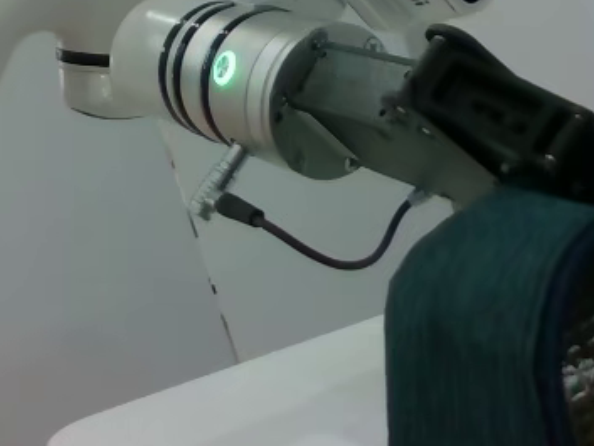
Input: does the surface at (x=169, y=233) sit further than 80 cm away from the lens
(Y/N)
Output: Y.
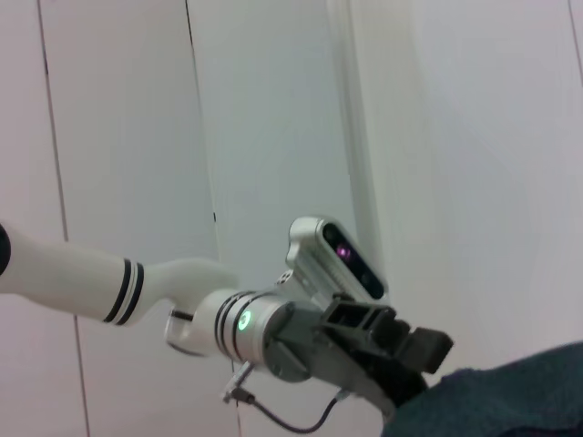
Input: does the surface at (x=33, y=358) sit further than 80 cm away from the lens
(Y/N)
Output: Y.
